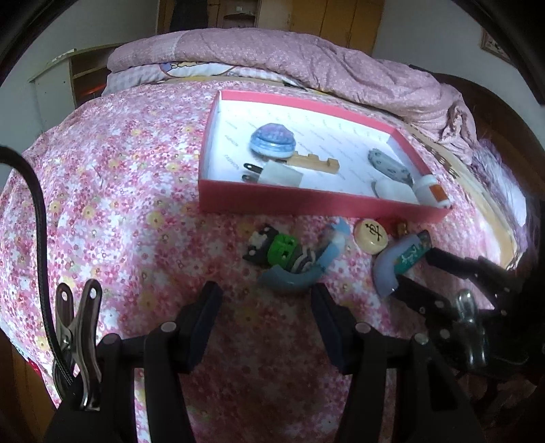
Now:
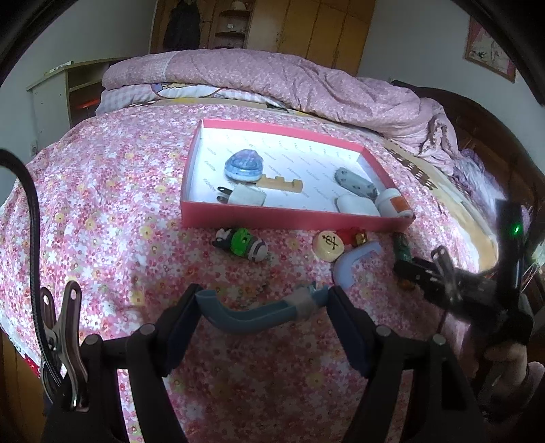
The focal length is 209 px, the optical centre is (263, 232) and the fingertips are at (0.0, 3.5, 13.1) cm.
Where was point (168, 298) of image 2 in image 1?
[184, 301]
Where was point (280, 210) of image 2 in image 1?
[318, 193]
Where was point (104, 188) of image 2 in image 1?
[105, 169]
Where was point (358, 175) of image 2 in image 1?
[391, 158]
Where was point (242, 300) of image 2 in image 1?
[277, 304]
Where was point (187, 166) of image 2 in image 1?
[205, 140]
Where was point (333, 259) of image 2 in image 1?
[377, 251]
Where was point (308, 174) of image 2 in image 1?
[341, 154]
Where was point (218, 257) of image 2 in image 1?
[245, 249]
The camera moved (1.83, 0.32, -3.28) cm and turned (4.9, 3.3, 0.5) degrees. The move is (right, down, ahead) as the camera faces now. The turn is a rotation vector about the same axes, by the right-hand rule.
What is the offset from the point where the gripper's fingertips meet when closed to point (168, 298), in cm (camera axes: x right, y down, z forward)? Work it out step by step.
Match in image 1: (184, 301)
Lens distortion: large, but it has little effect on this depth
Without the rotation = (184, 301) rotated by (-4.9, -3.3, -0.5) degrees = (168, 324)
Parallax in y = 324 − 298 = 26 px
Pixels from centre = 324 − 232 = 92 px
Depth = (focal length × move down − pixels from centre × move ahead) ÷ parallax = (209 × 0.32 − 92 × (-3.28)) ÷ 26 = (66.88 − (-301.76)) ÷ 26 = 368.64 ÷ 26 = 14.2 cm
Right of the camera ≈ -7.2 cm
Down from the camera ≈ 5.0 cm
Offset = (right, down, depth) − fingertips = (-7.2, 5.0, 14.2) − (0.0, 3.5, 13.1) = (-7.2, 1.5, 1.1) cm
Would closing now pinch that exact spot? no
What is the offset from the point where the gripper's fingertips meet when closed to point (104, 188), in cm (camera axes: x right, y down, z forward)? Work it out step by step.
Match in image 1: (105, 169)
Lens distortion: too large to triangulate
Estimated depth ≈ 17.7 cm
Right of the camera ≈ -17.6 cm
Down from the camera ≈ -4.9 cm
Offset = (right, down, depth) − fingertips = (-17.6, -4.9, 17.7) − (0.0, 3.5, 13.1) = (-17.6, -8.4, 4.6) cm
Would closing now pinch that exact spot? no
